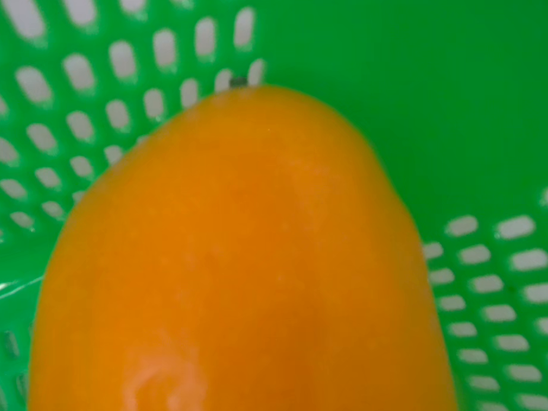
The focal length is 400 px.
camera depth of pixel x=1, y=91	8.0 centimetres.
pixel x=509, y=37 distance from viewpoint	7.2 centimetres.
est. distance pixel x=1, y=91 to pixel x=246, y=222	5.9 centimetres.
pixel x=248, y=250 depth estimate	6.2 centimetres.
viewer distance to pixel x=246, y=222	6.3 centimetres.
